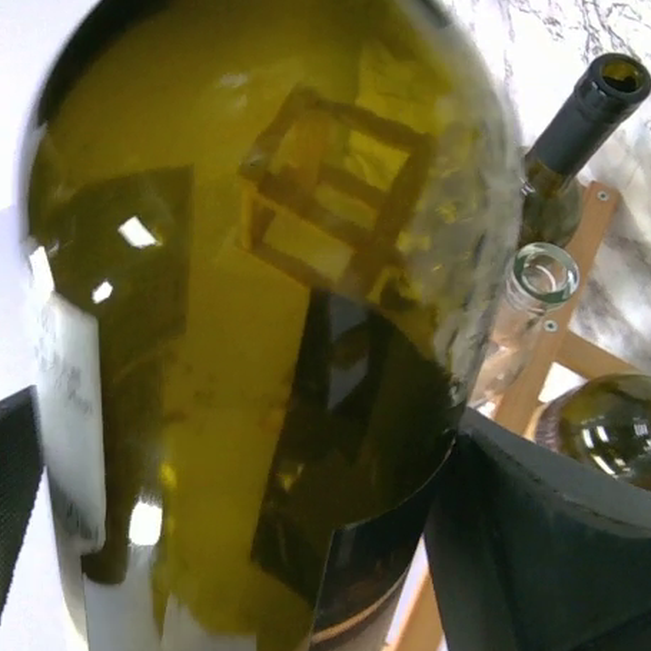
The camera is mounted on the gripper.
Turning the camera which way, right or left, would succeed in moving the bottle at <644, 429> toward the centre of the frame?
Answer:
right
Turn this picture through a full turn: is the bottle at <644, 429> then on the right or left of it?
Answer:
right
